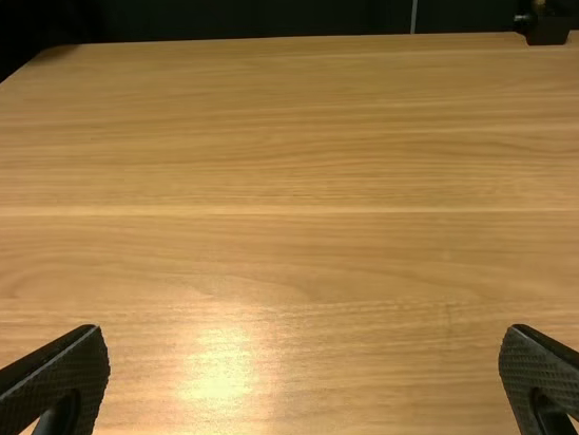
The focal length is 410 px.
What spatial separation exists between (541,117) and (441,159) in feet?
0.418

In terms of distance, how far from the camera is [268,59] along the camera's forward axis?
518 millimetres

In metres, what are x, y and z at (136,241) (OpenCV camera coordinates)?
(-0.111, 0.017, 0.301)

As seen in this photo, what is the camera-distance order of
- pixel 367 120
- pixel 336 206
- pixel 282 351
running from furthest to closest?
pixel 367 120 > pixel 336 206 > pixel 282 351

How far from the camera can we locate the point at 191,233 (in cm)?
30.2

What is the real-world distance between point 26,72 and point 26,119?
0.139m

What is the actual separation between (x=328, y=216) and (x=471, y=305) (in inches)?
4.50

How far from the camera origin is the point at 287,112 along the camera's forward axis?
0.420 m

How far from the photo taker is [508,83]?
43.7 cm

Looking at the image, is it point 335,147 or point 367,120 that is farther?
point 367,120

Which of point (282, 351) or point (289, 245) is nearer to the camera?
point (282, 351)

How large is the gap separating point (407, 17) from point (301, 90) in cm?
23.1

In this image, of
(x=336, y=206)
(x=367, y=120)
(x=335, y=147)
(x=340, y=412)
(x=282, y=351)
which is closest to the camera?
(x=340, y=412)

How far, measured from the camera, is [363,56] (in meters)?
0.509

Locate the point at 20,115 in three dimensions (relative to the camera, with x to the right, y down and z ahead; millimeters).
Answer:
(-295, -112, 451)

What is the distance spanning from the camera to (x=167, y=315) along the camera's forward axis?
25.3 cm

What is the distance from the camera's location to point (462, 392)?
20.8 centimetres

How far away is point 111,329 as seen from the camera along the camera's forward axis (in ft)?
0.816

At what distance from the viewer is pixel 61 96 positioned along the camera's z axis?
0.480 m

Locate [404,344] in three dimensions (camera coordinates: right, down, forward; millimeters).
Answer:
(64, 71, 229)

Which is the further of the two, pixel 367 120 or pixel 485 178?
pixel 367 120

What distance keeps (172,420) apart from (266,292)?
8.8cm

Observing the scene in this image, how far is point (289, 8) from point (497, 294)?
48.8cm
